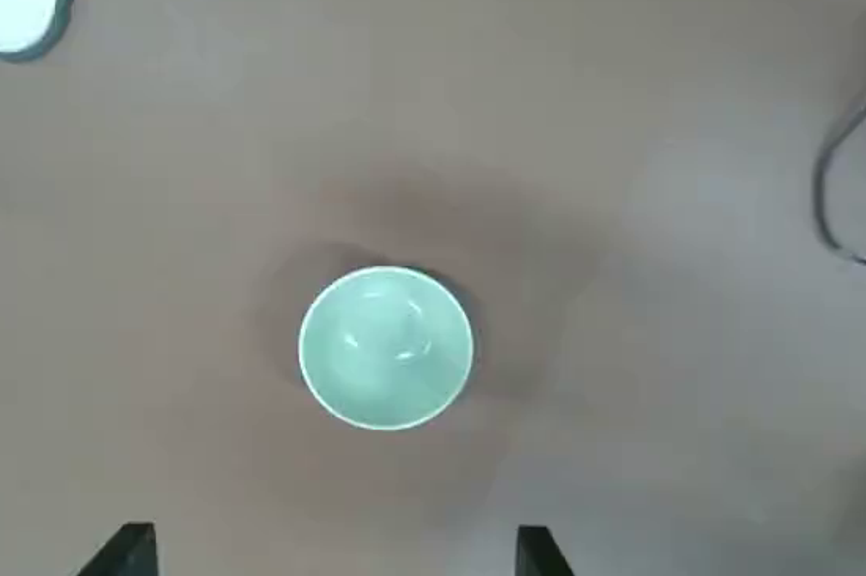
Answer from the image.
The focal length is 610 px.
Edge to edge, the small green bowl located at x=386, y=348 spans 12 centimeters.
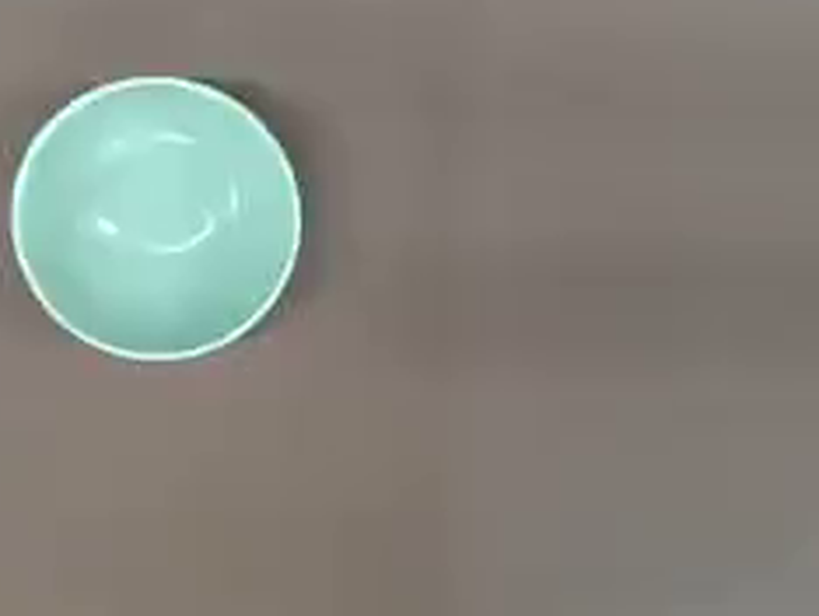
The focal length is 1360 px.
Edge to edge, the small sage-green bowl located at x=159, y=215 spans 12 centimeters.
